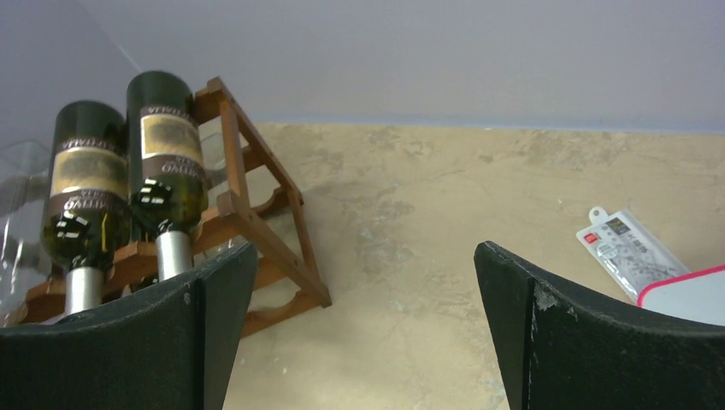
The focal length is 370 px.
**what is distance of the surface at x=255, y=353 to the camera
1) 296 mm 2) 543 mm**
2)

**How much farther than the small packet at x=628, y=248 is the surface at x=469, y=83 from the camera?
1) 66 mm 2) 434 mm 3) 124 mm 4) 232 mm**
3)

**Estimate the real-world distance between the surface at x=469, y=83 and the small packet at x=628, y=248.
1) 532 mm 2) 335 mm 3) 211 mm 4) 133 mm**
2)

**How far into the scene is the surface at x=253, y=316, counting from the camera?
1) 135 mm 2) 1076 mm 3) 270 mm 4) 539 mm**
4)

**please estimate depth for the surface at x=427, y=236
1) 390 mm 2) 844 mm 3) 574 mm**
3)

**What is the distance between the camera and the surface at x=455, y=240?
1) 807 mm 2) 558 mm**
2)

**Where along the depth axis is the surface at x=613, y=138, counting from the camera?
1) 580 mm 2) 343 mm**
1)

